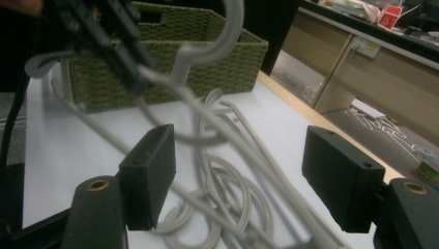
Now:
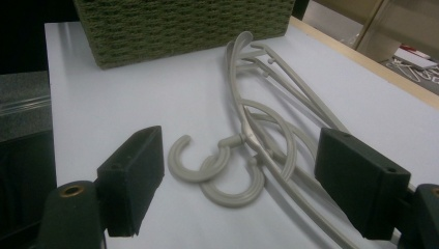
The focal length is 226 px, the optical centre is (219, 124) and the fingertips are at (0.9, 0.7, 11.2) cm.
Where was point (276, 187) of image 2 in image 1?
[231, 239]
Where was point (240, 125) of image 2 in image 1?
[204, 178]
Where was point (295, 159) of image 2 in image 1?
[249, 212]
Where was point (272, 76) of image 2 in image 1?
[237, 132]
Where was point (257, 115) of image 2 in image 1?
[219, 169]
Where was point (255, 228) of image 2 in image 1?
out of view
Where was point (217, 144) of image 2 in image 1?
[183, 197]
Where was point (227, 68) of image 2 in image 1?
[197, 121]
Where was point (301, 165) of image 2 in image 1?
[254, 219]
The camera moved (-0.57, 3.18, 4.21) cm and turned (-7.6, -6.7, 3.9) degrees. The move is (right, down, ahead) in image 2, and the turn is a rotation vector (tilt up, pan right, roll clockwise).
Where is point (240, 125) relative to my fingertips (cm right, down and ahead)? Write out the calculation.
In image 1: (204, 178)
Lens distortion: small
Without the rotation = (204, 178) rotated by (7.6, 6.7, -3.9) degrees = (233, 147)
Parallax in y = 147 - 125 = 22 px
Pixels from centre = 147 - 124 = 23 px
Depth = (focal length * move down - pixels from centre * move ahead) / parallax = (226 * 3.18 - 23 * 4.21) / 22 = (718.68 - 96.83) / 22 = 621.85 / 22 = 28.3 cm
Right of the camera = (x - centre x) * depth / focal length = (240 - 219) * 28.3 / 226 = 2.6 cm
Down from the camera = (y - centre y) * depth / focal length = (125 - 124) * 28.3 / 226 = 0.1 cm
From the fingertips = (right, down, depth) - fingertips = (2.6, 0.1, 28.3) - (0.9, 0.7, 11.2) = (1.7, -0.6, 17.1) cm
Between the fingers? no
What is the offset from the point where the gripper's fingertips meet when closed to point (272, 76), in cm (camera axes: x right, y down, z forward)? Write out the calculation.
In image 1: (237, 132)
Lens distortion: small
Without the rotation = (237, 132) rotated by (7.6, 6.7, -3.9) degrees = (264, 100)
Parallax in y = 100 - 76 = 24 px
Pixels from centre = 100 - 124 = -24 px
Depth = (focal length * move down - pixels from centre * move ahead) / parallax = (226 * 3.18 - (-24) * 4.21) / 24 = (718.68 - (-101.04)) / 24 = 819.72 / 24 = 34.2 cm
Right of the camera ~ 8.2 cm
Down from the camera ~ -7.3 cm
From the fingertips = (right, down, depth) - fingertips = (8.2, -7.3, 34.2) - (0.9, 0.7, 11.2) = (7.3, -8.0, 23.0) cm
Between the fingers? no
